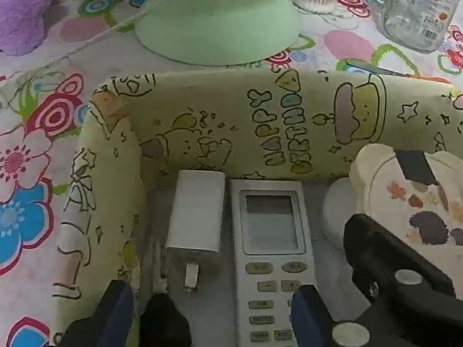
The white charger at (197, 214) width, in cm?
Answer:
Approx. 2.5 cm
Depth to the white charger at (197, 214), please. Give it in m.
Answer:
Approx. 0.173 m
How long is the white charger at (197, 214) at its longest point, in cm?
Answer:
Approx. 6.2 cm
